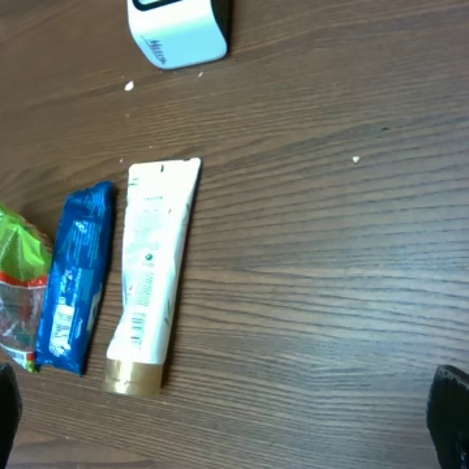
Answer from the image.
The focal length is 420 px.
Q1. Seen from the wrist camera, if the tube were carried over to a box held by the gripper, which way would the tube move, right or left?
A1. right

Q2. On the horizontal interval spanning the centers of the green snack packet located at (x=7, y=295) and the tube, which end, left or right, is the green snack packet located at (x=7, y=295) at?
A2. left

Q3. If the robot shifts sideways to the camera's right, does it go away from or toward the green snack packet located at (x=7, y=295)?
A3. away from

